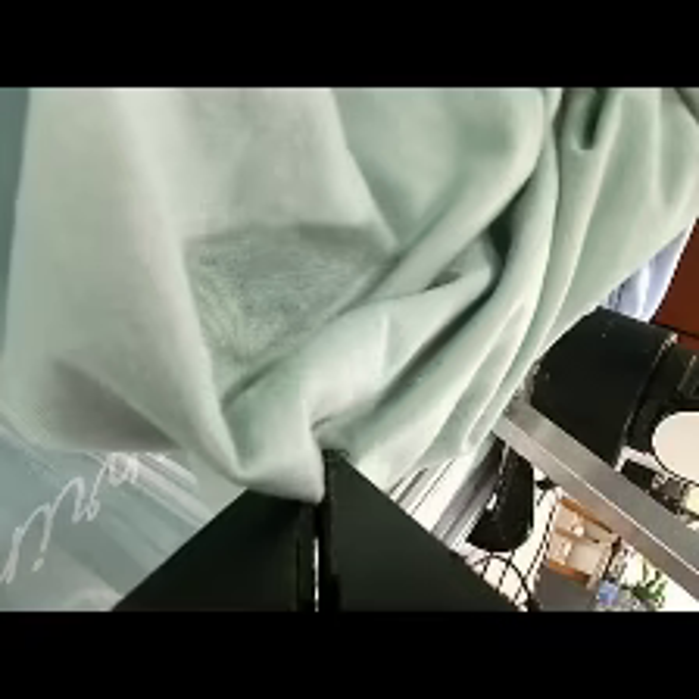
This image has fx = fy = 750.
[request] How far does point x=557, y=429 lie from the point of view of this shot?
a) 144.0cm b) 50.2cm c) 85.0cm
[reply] b
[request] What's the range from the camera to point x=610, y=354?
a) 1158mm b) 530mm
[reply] b
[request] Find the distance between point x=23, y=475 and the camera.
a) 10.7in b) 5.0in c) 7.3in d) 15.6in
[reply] c
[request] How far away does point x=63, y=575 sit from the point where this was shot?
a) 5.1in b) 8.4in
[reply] b
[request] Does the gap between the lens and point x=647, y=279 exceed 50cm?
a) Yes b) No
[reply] a
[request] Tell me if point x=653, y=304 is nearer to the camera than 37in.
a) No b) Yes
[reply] b
